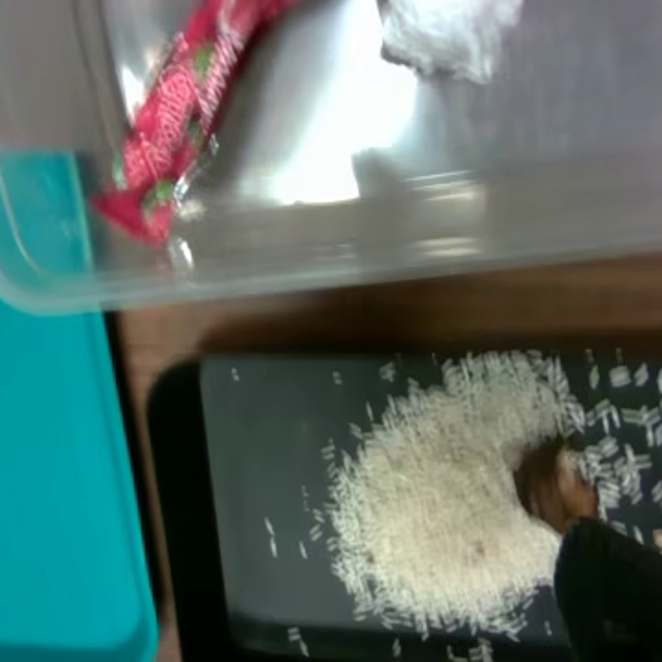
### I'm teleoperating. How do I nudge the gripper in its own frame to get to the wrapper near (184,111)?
Left by 28 millimeters, then up by 55 millimeters, then forward by 132 millimeters

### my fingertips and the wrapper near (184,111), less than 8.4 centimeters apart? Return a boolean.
False

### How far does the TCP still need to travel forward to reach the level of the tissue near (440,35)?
About 135 millimeters

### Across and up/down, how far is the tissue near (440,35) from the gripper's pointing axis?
Right by 53 millimeters, then up by 77 millimeters

